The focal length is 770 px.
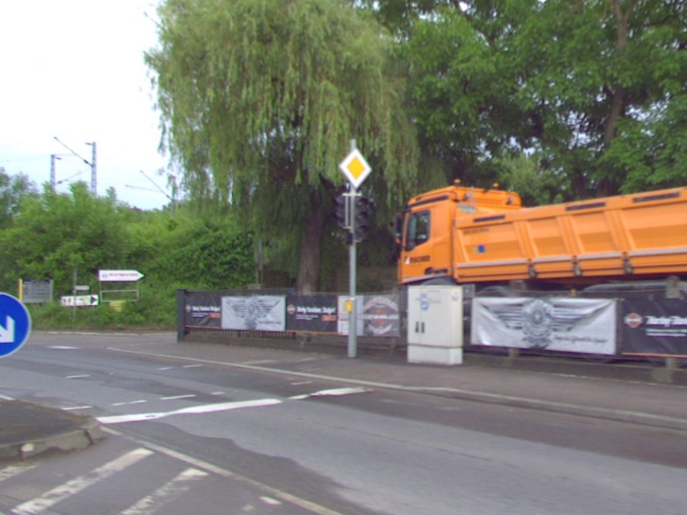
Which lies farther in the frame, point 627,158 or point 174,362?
point 627,158

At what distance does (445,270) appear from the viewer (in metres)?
15.7

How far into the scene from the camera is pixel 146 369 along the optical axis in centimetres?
1616

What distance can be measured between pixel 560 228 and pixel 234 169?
11712mm

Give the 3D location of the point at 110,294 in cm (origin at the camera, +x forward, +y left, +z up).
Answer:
(4023, 1111, -180)

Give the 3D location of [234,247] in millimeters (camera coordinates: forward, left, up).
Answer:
(42845, 5646, 523)

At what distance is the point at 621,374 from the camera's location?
10743 millimetres

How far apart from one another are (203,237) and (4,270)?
9.20 meters

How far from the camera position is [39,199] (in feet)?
126

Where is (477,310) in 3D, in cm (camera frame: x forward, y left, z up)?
(1312, -233, -89)

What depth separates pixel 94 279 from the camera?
4089 centimetres

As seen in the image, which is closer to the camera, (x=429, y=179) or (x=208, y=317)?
(x=208, y=317)

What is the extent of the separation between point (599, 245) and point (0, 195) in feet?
124

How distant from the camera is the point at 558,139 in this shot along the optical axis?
2090cm

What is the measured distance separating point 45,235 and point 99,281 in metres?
3.11

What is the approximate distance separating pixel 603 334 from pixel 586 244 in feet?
6.78

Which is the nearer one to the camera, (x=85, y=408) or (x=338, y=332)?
(x=85, y=408)

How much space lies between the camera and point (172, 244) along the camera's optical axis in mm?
43706

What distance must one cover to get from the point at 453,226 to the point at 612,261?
4101 millimetres

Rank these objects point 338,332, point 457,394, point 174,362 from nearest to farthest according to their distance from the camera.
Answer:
point 457,394, point 338,332, point 174,362

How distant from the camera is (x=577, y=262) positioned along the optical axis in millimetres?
12689

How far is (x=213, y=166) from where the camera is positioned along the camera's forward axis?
81.0 feet

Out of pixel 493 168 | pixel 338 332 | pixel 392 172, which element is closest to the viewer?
pixel 338 332
